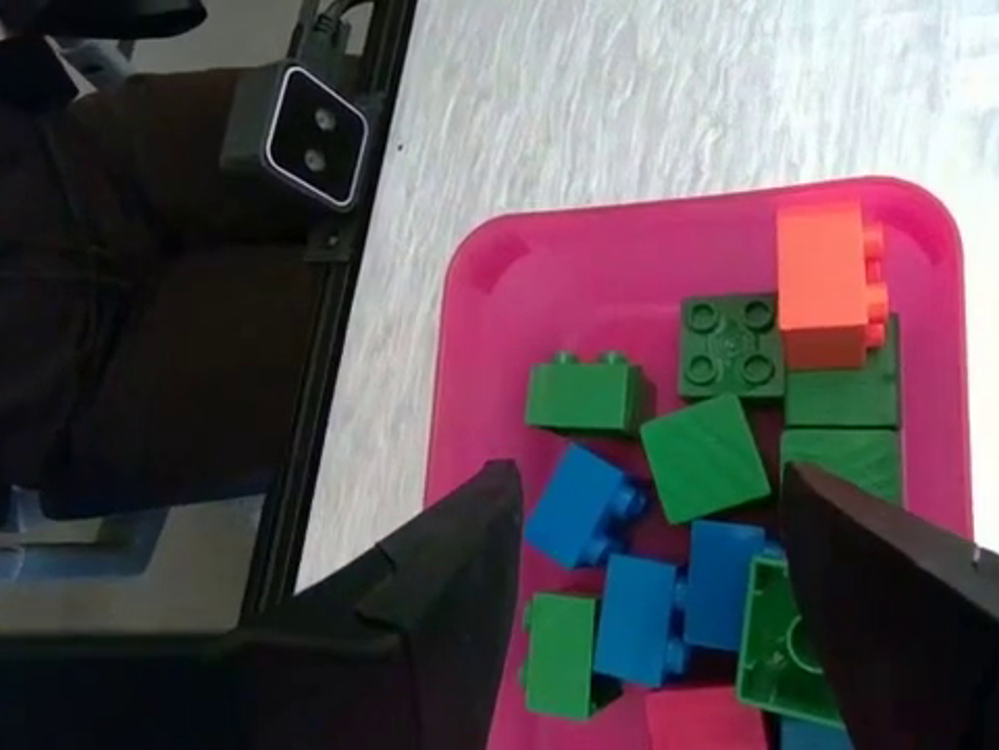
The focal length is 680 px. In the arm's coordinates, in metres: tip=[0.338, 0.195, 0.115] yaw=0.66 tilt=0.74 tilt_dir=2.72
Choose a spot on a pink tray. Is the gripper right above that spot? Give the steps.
Pink tray: at (612, 273)
Going straight down, the gripper lands at: (749, 522)
Offset right in the image ≈ -0.043 m
Offset up in the image ≈ 0.084 m
Image right, in the arm's axes = (cos(yaw), sin(yaw)) = (cos(0.66), sin(0.66)) = (0.790, 0.613)
Image up, in the arm's axes = (-sin(yaw), cos(yaw)) = (-0.613, 0.790)
Move = offset right × image right + offset up × image up = -0.043 × (0.790, 0.613) + 0.084 × (-0.613, 0.790) = (-0.085, 0.040) m
Target = tip + move = (0.338, 0.195) + (-0.085, 0.040) = (0.253, 0.235) m
Distance to move = √((-0.085)² + 0.040²) = 0.094 m
Lined up (within 0.02 m)? 0.094 ≥ 0.02, so no
